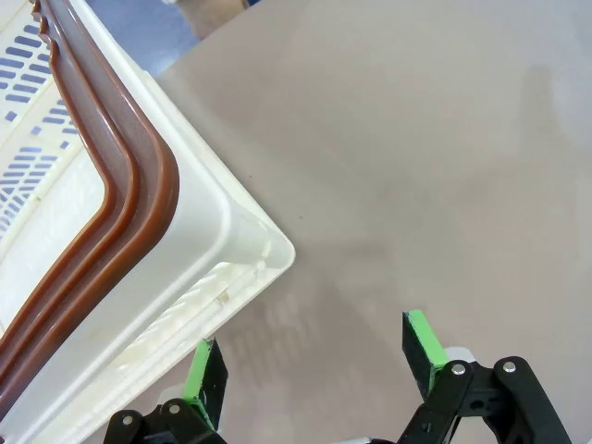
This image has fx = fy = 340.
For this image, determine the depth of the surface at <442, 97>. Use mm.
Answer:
266
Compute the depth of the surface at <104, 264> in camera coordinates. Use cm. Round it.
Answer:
7
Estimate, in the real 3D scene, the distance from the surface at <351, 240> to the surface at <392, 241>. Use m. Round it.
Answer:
0.03
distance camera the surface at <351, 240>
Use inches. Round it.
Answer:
10
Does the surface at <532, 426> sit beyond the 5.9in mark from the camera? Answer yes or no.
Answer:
no
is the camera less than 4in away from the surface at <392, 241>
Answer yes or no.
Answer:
no
